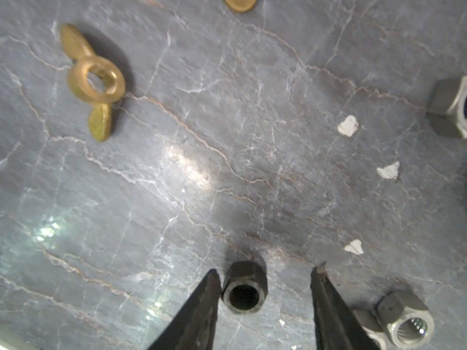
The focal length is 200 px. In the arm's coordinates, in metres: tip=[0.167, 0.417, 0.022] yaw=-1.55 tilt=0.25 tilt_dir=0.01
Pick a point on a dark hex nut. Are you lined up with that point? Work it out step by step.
Dark hex nut: at (246, 289)
Spot straight below the gripper: (261, 281)
Offset right in the picture ≈ -0.008 m
Offset up in the picture ≈ -0.009 m
Picture right, in the arm's axes = (cos(yaw), sin(yaw)) = (cos(-1.55), sin(-1.55)) = (0.021, -1.000)
Picture up, in the arm's axes = (-sin(yaw), cos(yaw)) = (1.000, 0.021)
Move = offset right × picture right + offset up × picture up = -0.008 × (0.021, -1.000) + (-0.009) × (1.000, 0.021) = (-0.009, 0.008) m
Goal = tip + move = (0.167, 0.417) + (-0.009, 0.008) = (0.158, 0.425) m
Distance to move = √((-0.009)² + 0.008²) = 0.012 m
Lined up (within 0.02 m)? 0.012 < 0.02, so yes
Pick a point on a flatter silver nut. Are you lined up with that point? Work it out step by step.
Flatter silver nut: at (364, 316)
Spot straight below the gripper: (261, 281)
Offset right in the picture ≈ 0.057 m
Offset up in the picture ≈ -0.030 m
Picture right, in the arm's axes = (cos(yaw), sin(yaw)) = (cos(-1.55), sin(-1.55)) = (0.021, -1.000)
Picture up, in the arm's axes = (-sin(yaw), cos(yaw)) = (1.000, 0.021)
Move = offset right × picture right + offset up × picture up = 0.057 × (0.021, -1.000) + (-0.030) × (1.000, 0.021) = (-0.029, -0.058) m
Goal = tip + move = (0.167, 0.417) + (-0.029, -0.058) = (0.138, 0.359) m
Distance to move = √((-0.029)² + (-0.058)²) = 0.065 m
Lined up (within 0.02 m)? 0.065 ≥ 0.02, so no
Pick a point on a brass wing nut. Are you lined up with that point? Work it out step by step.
Brass wing nut: at (90, 63)
Spot straight below the gripper: (261, 281)
Offset right in the picture ≈ -0.060 m
Offset up in the picture ≈ 0.087 m
Picture right, in the arm's axes = (cos(yaw), sin(yaw)) = (cos(-1.55), sin(-1.55)) = (0.021, -1.000)
Picture up, in the arm's axes = (-sin(yaw), cos(yaw)) = (1.000, 0.021)
Move = offset right × picture right + offset up × picture up = -0.060 × (0.021, -1.000) + 0.087 × (1.000, 0.021) = (0.086, 0.062) m
Goal = tip + move = (0.167, 0.417) + (0.086, 0.062) = (0.253, 0.479) m
Distance to move = √(0.086² + 0.062²) = 0.106 m
Lined up (within 0.02 m)? 0.106 ≥ 0.02, so no
